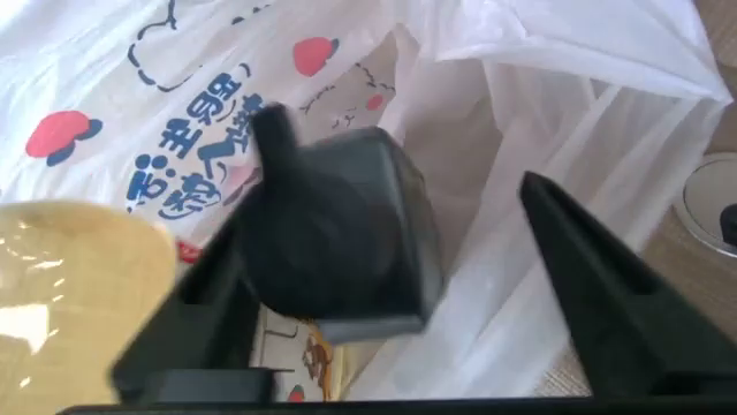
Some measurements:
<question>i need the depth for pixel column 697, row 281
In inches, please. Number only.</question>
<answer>6.9</answer>
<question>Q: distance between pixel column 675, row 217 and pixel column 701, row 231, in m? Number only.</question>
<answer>0.012</answer>
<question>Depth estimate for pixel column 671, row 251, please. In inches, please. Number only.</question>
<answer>7.2</answer>
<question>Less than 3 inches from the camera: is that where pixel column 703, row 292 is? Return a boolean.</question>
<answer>False</answer>
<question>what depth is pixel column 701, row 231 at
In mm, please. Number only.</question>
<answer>185</answer>
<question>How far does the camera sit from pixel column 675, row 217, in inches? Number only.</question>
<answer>7.5</answer>
